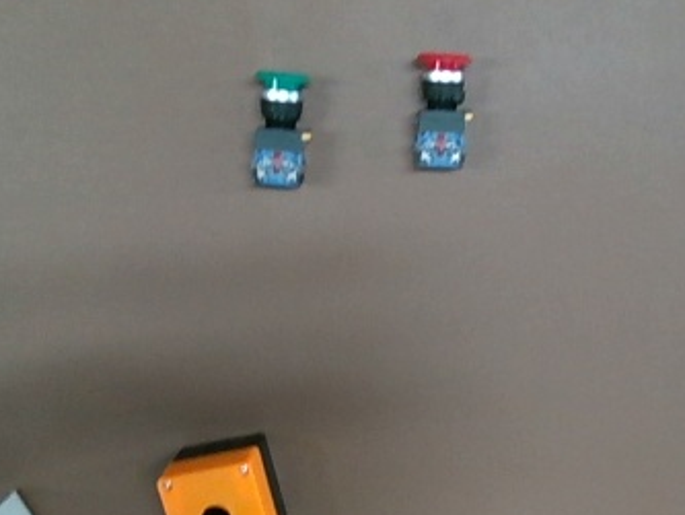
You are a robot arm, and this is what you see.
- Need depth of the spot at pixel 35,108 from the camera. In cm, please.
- 62 centimetres
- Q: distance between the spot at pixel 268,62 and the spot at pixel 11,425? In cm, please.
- 35 centimetres
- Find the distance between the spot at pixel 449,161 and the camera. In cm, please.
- 57 centimetres
